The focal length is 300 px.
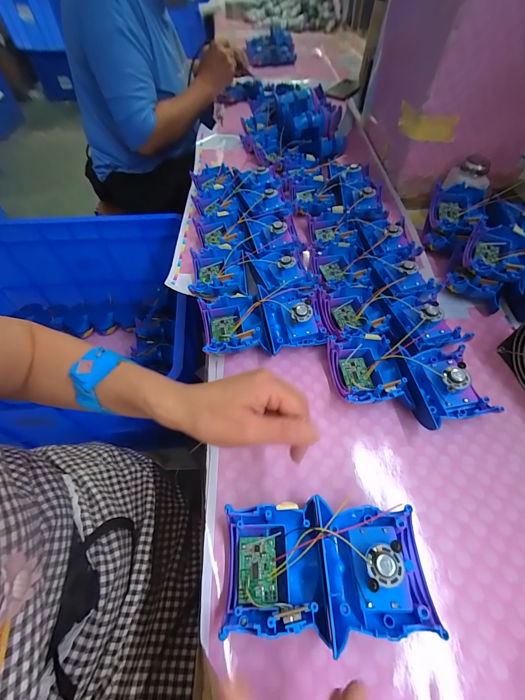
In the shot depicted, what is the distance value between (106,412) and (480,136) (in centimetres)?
68.4

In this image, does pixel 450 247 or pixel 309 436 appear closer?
pixel 309 436

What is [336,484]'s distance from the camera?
29.4 centimetres

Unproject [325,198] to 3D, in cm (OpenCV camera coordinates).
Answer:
(10.8, -25.9, 51.0)

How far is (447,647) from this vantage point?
0.226m

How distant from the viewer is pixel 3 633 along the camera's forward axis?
0.178m

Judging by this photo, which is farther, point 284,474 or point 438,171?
point 438,171

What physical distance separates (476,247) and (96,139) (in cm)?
97.6

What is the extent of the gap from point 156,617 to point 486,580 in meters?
0.352

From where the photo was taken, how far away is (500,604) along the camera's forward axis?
0.242 metres

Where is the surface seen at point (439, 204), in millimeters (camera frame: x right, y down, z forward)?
(282, -232, 477)

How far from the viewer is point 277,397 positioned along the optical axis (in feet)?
0.776

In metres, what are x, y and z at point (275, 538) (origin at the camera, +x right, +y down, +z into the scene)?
(0.011, 0.158, 0.250)

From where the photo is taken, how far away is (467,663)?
222mm

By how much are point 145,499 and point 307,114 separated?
76.8 centimetres

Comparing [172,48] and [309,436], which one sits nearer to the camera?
[309,436]

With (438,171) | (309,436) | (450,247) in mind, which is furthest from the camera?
(438,171)

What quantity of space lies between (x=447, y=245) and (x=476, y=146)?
0.622 feet

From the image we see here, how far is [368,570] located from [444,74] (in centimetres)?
60.6

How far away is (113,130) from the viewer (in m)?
0.763

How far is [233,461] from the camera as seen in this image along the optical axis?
0.305 meters

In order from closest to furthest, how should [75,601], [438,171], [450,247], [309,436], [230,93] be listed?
[309,436] < [75,601] < [450,247] < [438,171] < [230,93]

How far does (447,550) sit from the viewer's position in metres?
0.262
